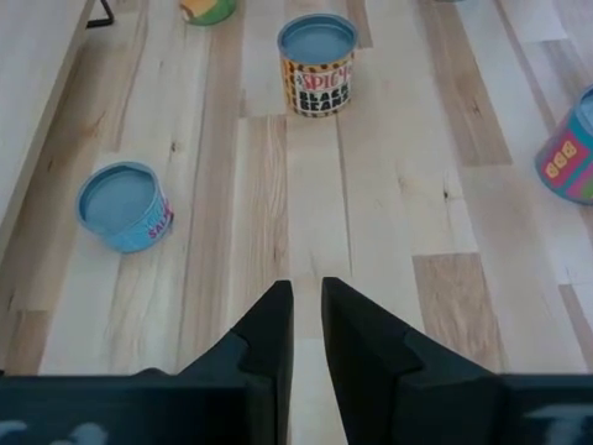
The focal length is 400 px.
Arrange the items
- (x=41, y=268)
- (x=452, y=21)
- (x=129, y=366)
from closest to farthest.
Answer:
1. (x=129, y=366)
2. (x=41, y=268)
3. (x=452, y=21)

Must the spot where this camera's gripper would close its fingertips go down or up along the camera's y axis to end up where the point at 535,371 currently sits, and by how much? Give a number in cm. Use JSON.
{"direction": "down", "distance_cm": 7.1}

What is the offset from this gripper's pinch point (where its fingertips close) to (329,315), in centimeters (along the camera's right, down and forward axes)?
(0.5, 0.1, -1.7)

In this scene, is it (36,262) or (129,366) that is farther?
(36,262)

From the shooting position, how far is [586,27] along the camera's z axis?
0.406 m

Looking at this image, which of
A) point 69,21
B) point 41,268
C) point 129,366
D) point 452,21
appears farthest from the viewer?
point 452,21

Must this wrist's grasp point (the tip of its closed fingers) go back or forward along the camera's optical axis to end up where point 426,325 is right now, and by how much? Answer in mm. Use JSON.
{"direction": "forward", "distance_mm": 160}

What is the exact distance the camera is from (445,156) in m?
0.338

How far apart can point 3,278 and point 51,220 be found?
59 millimetres

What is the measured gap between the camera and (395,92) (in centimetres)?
37.7

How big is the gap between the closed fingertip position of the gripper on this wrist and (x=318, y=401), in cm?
16.8

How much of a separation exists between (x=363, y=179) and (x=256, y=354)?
279 millimetres

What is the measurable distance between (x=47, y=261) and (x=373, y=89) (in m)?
0.322

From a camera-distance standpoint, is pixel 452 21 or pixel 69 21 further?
pixel 452 21

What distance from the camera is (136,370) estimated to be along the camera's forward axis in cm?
26.3

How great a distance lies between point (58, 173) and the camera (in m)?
0.351

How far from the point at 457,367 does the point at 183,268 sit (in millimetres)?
261

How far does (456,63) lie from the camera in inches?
15.41

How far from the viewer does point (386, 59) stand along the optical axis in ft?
1.310

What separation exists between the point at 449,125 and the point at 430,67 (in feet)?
0.244

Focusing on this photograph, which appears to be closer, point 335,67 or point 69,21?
point 335,67

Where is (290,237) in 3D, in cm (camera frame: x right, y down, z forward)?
(-0.5, 1.2, 30.7)

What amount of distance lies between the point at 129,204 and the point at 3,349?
0.452 feet

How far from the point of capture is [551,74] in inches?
14.83

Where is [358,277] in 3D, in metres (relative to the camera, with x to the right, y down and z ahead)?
(0.044, 0.039, 0.289)

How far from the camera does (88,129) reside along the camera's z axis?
0.377 metres

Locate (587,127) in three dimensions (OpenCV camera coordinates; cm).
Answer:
(18.8, -6.1, 27.2)
